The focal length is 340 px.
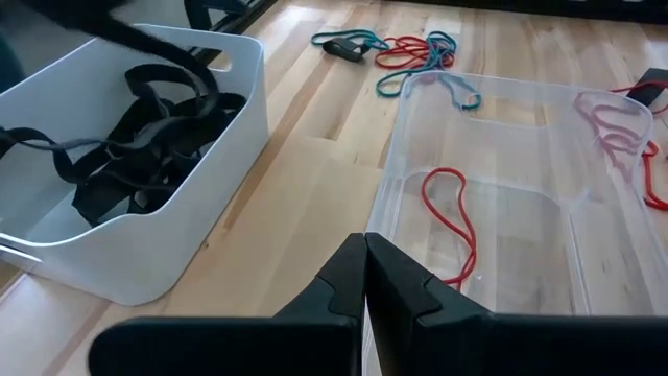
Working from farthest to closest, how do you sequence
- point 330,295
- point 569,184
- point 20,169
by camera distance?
point 569,184 → point 20,169 → point 330,295

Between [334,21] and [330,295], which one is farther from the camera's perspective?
[334,21]

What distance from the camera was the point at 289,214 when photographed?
0.806 ft

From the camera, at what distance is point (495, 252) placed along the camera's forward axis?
0.22m

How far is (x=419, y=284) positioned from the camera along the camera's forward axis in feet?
0.23

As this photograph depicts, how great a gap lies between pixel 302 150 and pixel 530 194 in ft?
0.60

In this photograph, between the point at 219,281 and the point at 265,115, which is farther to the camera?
the point at 265,115

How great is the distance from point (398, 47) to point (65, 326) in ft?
1.32

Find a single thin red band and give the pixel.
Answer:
(451, 213)

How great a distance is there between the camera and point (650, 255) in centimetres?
21.7

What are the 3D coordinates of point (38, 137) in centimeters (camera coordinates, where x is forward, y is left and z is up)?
(22.1, 19.7, 3.6)

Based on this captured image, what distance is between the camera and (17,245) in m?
0.14

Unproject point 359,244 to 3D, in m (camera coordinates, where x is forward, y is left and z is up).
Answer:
(0.094, -0.006, -0.015)

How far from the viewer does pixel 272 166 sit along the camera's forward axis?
0.915 ft

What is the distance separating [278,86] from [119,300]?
24.7 centimetres

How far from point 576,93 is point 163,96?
400 millimetres

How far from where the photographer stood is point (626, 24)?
0.43m

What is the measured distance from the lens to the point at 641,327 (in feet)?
0.12
